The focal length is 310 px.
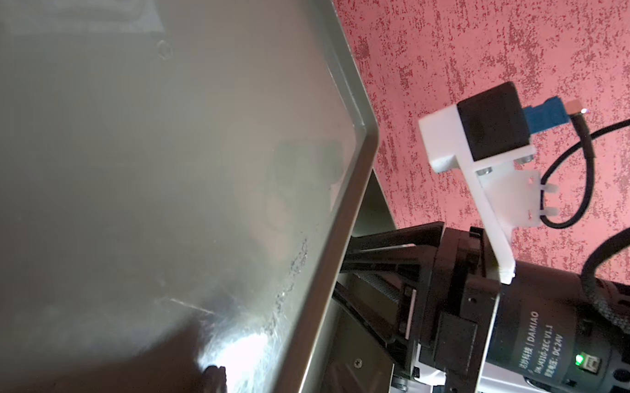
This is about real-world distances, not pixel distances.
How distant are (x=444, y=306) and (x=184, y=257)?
0.141 meters

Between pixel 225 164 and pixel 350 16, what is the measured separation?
658 millimetres

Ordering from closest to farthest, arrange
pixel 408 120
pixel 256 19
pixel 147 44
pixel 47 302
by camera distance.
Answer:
pixel 47 302 < pixel 147 44 < pixel 256 19 < pixel 408 120

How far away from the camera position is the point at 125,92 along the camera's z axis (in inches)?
2.79

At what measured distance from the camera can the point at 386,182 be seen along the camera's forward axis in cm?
76.3

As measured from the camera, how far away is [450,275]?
0.567ft

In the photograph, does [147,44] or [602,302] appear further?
[602,302]

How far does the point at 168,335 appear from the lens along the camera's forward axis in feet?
0.257

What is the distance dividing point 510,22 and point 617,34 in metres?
0.135

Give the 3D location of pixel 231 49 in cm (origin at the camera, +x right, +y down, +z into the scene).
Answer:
(-2.8, -4.6, 10.2)

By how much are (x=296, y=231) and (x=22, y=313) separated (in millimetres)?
94

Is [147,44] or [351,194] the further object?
[351,194]

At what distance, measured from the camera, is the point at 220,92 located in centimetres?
9.7

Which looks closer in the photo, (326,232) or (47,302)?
(47,302)

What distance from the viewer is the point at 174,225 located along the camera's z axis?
80 mm

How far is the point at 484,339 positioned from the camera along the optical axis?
0.155m

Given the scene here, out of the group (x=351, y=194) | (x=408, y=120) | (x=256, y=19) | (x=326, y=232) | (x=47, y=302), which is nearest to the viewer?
(x=47, y=302)

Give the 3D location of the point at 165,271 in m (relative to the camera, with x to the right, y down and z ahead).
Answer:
(-0.040, 0.019, 0.078)

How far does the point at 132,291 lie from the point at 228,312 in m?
0.036

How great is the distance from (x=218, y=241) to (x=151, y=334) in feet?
0.100

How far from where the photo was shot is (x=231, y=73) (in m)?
0.102

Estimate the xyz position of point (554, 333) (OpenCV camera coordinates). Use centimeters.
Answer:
(11.6, 6.3, 16.6)

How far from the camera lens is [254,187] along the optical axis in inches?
4.32
